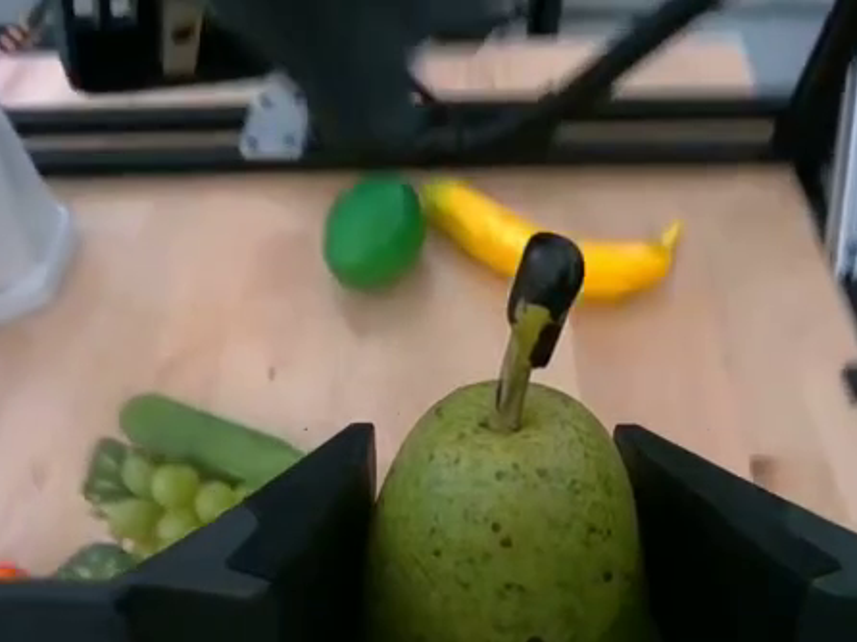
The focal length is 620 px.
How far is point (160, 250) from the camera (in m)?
0.478
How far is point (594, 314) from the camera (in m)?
0.422
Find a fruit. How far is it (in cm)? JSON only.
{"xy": [373, 227], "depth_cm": 40.2}
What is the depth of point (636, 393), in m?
0.388
